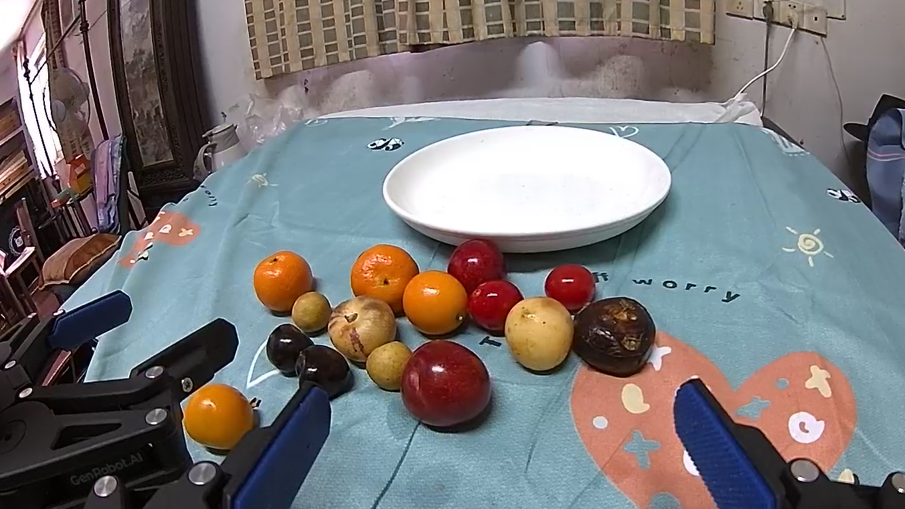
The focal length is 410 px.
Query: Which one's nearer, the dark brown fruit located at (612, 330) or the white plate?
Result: the dark brown fruit
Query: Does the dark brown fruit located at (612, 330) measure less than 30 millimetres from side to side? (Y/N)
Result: N
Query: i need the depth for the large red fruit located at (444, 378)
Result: 173 millimetres
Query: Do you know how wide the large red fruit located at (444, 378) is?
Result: 41 millimetres
